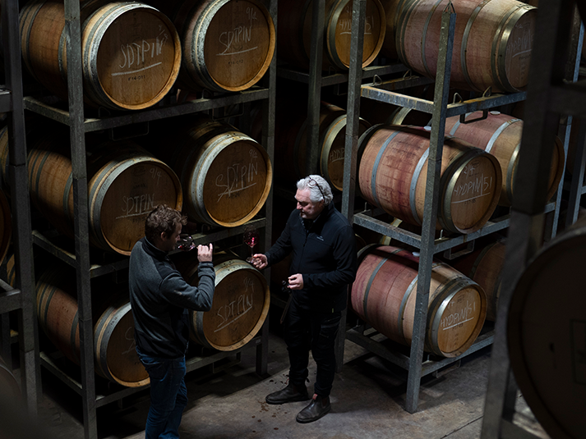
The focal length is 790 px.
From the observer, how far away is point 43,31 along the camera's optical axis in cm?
547

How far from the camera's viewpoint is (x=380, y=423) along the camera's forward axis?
21.8 feet

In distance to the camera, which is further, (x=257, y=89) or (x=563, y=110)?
(x=257, y=89)

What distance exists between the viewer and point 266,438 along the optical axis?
631 cm

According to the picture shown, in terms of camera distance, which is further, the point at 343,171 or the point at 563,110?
the point at 343,171

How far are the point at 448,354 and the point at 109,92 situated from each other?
3.62 m

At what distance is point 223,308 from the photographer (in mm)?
6468

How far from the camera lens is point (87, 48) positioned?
5.17 meters

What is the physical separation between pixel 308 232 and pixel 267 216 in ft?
1.96

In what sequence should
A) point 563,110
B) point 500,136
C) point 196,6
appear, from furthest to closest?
point 500,136
point 196,6
point 563,110

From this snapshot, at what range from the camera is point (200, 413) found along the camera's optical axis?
21.5 feet

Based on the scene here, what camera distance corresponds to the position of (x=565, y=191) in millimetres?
8738

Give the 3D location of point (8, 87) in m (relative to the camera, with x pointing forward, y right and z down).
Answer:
(4.41, -1.63, -0.76)

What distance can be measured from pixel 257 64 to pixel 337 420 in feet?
9.81

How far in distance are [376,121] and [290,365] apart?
2695 mm

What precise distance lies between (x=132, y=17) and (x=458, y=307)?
140 inches

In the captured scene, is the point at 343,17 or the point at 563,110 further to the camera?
the point at 343,17

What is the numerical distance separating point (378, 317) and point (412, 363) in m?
0.47

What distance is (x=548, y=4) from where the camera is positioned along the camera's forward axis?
2037 millimetres

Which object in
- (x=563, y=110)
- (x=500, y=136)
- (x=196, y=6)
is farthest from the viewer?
(x=500, y=136)

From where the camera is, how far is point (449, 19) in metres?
5.80

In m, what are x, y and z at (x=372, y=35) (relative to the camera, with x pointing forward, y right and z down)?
(7.18, 0.71, -1.65)

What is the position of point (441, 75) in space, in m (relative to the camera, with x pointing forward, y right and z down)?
(6.05, 1.11, -1.09)
